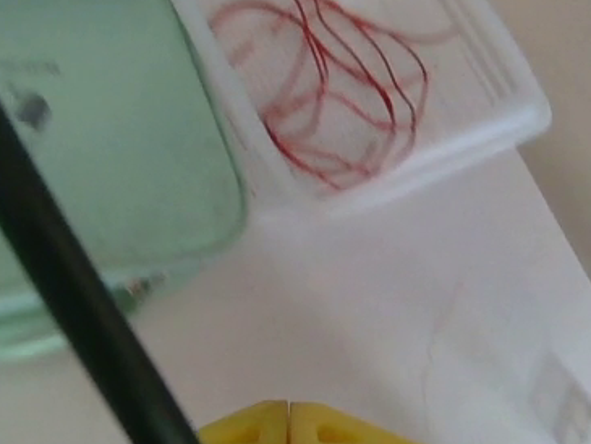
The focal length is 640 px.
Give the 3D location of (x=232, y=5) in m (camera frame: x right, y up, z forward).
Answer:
(-0.058, 0.199, 0.577)

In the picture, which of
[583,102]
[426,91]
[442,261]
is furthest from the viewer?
[583,102]

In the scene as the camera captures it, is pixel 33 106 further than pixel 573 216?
No

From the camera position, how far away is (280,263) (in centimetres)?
51.5

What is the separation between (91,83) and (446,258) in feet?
1.218

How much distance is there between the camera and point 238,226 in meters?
0.400

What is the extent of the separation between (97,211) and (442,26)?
44.8 cm

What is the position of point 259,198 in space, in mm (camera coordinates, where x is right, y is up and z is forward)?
(-27, 18, 485)

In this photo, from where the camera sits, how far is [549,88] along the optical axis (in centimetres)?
77.0

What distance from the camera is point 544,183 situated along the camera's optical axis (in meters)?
0.801

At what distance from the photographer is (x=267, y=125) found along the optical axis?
0.555 m

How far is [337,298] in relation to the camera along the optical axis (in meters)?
0.529

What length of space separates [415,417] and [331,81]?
31.7 centimetres

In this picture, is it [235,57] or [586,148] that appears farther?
[586,148]

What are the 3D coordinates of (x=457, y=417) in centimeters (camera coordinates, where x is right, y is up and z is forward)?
(13.6, -16.4, 54.4)

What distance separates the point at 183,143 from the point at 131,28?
8.8 centimetres

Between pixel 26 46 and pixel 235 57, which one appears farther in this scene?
pixel 235 57

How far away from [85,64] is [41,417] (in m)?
0.217

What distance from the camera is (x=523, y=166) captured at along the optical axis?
0.742m

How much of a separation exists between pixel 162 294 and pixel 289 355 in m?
0.108

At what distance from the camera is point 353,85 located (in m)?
0.636

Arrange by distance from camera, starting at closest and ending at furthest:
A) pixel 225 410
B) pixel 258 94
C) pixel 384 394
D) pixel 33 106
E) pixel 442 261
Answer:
pixel 33 106 → pixel 225 410 → pixel 384 394 → pixel 258 94 → pixel 442 261

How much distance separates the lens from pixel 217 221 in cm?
39.2
